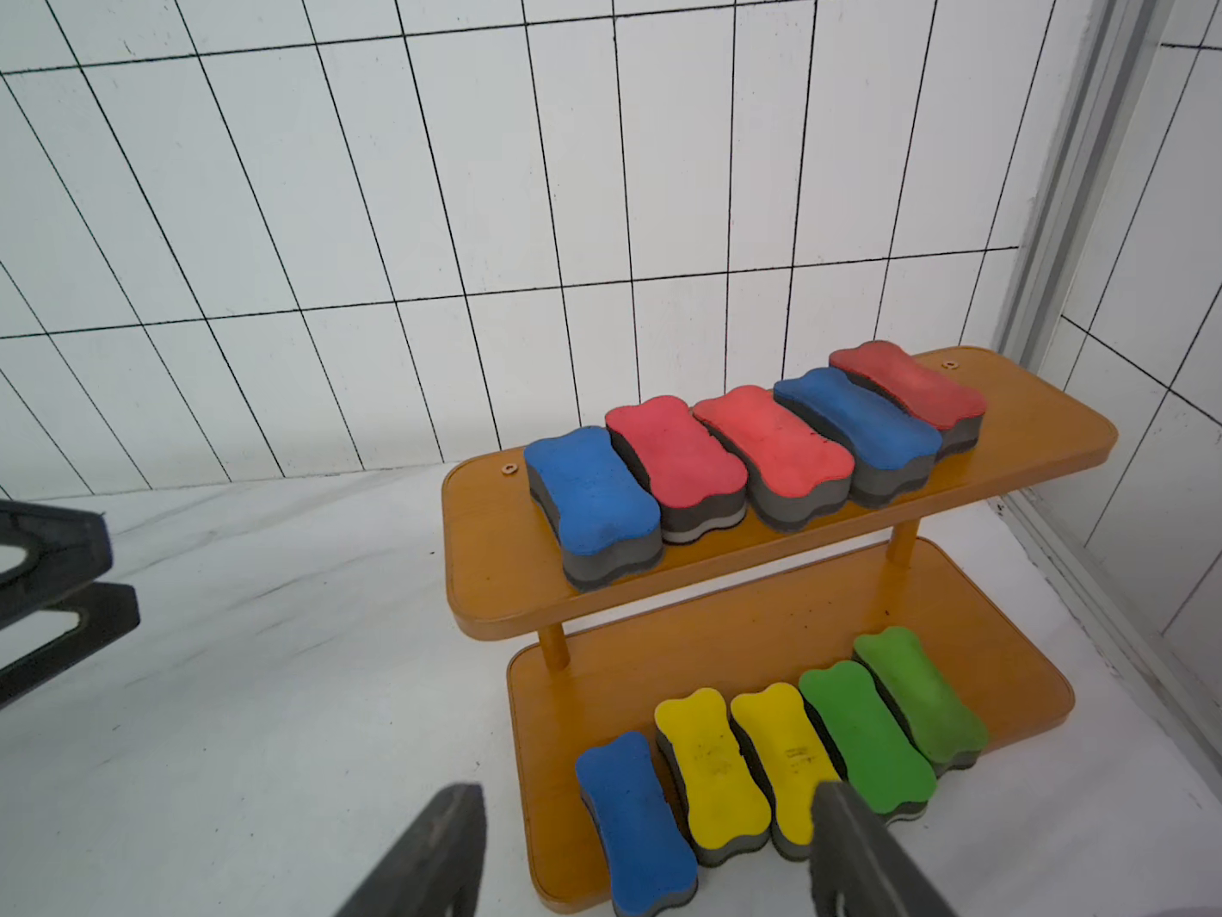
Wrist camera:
(1) How far does the camera sit from the blue eraser at pixel (647, 851)? Reply in plain English.
Solution: It's roughly 9.9 inches from the lens.
(2) I'm wondering whether the blue eraser at pixel (647, 851) is less wide than 2 inches. Return a boolean.
Solution: true
(3) Quick check: how far is the blue eraser at pixel (647, 851) from the red eraser at pixel (694, 471)? Reply in plain English.
Solution: The distance is about 6.1 inches.
